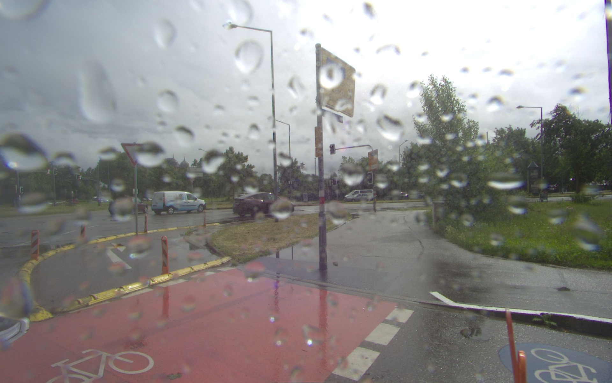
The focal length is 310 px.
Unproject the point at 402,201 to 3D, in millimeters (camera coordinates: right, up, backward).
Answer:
(12314, -539, -40087)

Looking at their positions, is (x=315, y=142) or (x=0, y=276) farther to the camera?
(x=0, y=276)

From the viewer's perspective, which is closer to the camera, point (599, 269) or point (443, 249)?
point (599, 269)

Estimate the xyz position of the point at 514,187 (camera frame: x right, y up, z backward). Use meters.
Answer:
(9.63, 0.46, -14.49)

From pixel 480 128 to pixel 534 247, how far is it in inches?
281

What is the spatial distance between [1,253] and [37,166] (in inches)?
3275

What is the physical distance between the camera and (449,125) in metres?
13.4

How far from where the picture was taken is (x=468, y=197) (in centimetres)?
1302

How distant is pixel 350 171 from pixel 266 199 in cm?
3900

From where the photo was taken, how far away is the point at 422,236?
1043cm

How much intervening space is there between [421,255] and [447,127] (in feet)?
27.5

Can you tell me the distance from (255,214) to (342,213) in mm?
6478

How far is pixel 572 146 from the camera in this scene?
31.6 meters

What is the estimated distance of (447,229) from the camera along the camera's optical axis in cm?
927

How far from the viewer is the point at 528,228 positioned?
966 cm

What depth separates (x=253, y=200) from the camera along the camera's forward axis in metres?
21.1

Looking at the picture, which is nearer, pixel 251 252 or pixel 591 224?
pixel 251 252

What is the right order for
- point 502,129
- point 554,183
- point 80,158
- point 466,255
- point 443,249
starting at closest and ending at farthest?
1. point 466,255
2. point 443,249
3. point 80,158
4. point 502,129
5. point 554,183

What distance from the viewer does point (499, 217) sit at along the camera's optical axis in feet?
43.4

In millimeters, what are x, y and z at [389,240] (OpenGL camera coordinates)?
(2636, -1298, -9856)

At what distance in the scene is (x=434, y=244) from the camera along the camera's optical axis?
28.7ft

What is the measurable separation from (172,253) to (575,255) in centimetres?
790

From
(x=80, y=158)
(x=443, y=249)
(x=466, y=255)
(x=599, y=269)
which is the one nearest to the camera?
(x=599, y=269)
